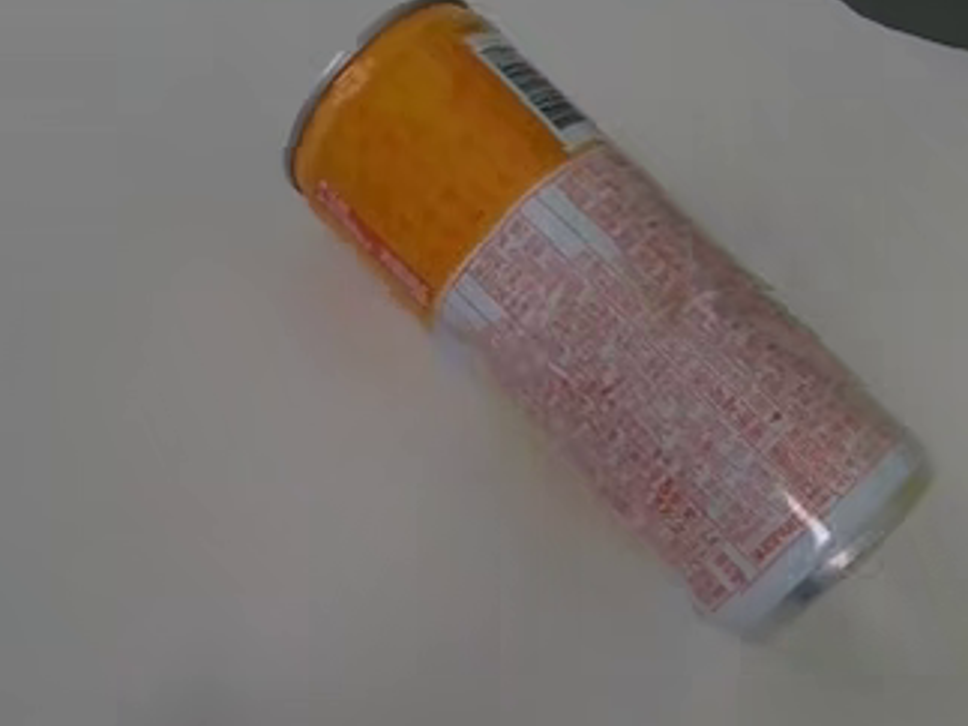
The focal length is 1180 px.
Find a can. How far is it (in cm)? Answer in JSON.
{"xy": [460, 172], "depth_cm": 21.6}
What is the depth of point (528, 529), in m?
0.250
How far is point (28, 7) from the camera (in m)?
0.280
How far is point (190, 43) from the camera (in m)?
0.279
